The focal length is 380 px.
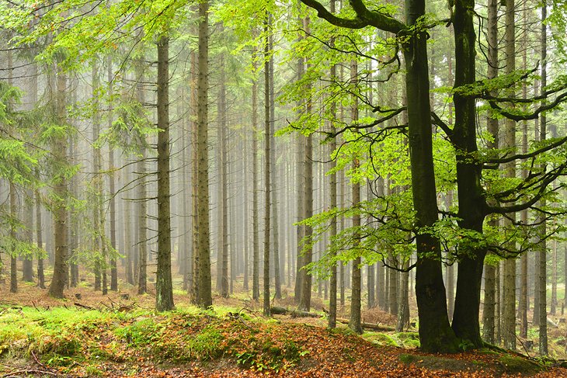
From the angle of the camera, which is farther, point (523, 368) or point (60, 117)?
point (60, 117)

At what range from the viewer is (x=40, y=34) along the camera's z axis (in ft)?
18.4

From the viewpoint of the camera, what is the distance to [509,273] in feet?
38.0

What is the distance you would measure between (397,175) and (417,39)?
2.99 m

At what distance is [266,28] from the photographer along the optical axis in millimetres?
8047

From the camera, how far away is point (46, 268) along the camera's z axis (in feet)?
93.2

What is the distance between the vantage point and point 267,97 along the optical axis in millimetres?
14031

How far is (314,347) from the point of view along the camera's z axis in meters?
6.98

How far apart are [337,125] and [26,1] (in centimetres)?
556

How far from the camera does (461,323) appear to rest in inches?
293

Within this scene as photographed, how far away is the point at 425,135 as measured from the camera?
23.2 feet

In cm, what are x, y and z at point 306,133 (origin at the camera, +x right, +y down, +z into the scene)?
(49, -119, 813)

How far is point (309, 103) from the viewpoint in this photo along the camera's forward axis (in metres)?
7.80

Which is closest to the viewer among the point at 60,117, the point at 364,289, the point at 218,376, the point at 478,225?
the point at 218,376

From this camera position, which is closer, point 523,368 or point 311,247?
point 523,368

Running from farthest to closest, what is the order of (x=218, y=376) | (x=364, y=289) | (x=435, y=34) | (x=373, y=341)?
(x=364, y=289) > (x=435, y=34) > (x=373, y=341) > (x=218, y=376)

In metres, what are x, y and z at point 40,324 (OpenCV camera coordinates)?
(-4.50, 2.51, 7.10)

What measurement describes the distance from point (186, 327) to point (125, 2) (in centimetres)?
585

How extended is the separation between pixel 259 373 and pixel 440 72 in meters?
21.8

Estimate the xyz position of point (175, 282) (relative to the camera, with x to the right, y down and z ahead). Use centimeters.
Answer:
(-861, 752, 3072)

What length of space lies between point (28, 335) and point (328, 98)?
6.92 m

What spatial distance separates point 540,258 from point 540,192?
9.24 meters
